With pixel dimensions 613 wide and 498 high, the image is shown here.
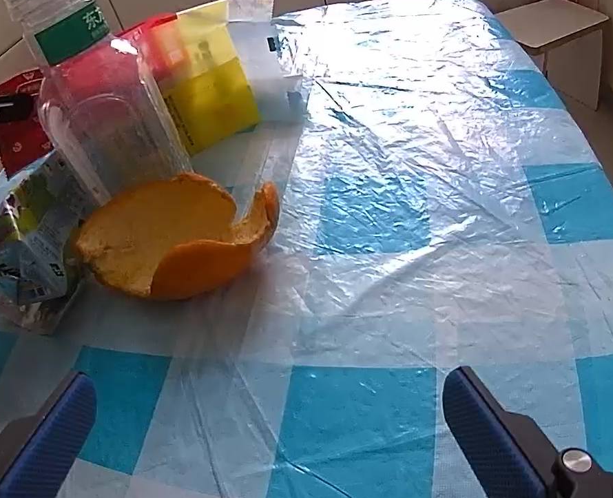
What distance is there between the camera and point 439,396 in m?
0.141

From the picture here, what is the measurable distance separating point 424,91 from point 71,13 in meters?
0.224

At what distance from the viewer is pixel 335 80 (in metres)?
0.306

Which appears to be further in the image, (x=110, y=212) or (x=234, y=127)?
(x=234, y=127)

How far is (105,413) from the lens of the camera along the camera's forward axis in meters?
0.162

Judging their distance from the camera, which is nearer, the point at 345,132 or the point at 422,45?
the point at 345,132

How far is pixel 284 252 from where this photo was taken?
8.03 inches

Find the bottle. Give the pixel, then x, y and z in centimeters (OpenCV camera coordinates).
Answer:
[104, 98], at (-9.2, -7.1, 17.2)

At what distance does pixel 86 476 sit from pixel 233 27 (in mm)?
258

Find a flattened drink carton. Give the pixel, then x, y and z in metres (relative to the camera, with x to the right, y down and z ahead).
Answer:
(35, 236), at (-0.136, -0.007, 0.183)

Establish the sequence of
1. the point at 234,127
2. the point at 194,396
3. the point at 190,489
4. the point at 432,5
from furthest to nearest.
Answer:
the point at 432,5 → the point at 234,127 → the point at 194,396 → the point at 190,489

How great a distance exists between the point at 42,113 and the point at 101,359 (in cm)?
12.7

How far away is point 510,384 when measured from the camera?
0.136 m

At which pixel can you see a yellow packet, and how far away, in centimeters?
(214, 85), 25.8 centimeters

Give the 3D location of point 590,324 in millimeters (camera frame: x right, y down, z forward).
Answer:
(115, 29, 140)

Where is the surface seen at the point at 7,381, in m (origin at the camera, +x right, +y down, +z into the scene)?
(-0.162, 0.073, 0.182)

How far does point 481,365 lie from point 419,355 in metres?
0.024

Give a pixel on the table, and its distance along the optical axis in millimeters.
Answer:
(407, 209), 206 millimeters

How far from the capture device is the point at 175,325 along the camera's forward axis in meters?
0.188

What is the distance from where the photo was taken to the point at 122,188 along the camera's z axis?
8.00 inches

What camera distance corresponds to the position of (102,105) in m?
0.173
